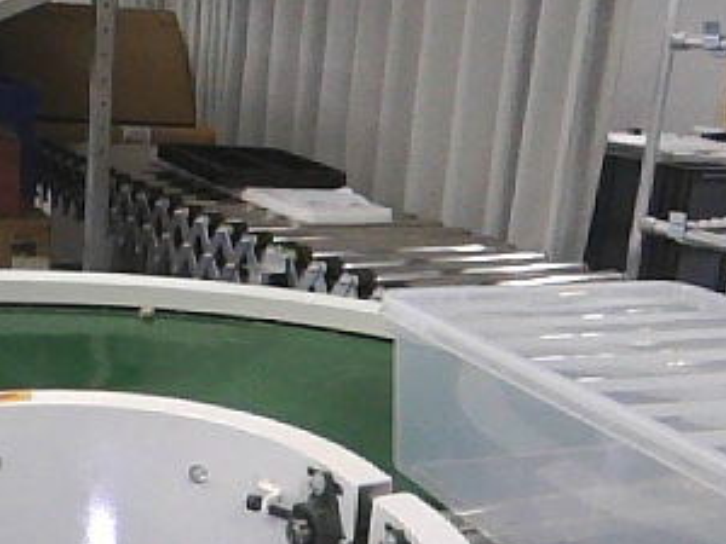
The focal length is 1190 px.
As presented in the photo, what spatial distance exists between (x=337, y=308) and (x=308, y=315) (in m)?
0.043

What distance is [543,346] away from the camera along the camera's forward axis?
3.406ft

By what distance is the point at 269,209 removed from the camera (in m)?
2.828

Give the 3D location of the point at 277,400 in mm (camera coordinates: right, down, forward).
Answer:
(-97, 147, 1359)

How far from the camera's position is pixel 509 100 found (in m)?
2.854

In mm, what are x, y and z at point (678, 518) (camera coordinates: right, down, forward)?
(213, 167, 810)

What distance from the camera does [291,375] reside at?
145.6cm

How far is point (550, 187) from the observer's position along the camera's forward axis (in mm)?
2752

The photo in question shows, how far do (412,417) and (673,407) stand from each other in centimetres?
31.2

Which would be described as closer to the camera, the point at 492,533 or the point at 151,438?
the point at 492,533

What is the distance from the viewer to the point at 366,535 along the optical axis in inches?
39.82

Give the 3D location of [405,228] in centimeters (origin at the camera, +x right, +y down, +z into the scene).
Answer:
(10.0, -10.0, 278.9)

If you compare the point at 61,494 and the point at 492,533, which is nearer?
the point at 492,533

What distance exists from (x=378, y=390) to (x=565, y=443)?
1.756ft

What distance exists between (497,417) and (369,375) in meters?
0.494

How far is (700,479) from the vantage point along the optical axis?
77.6 cm

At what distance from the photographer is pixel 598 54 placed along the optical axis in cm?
267.2

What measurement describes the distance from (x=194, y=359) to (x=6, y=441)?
14.74 inches

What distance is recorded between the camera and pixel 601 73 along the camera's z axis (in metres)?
2.687

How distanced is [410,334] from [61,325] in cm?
64.0
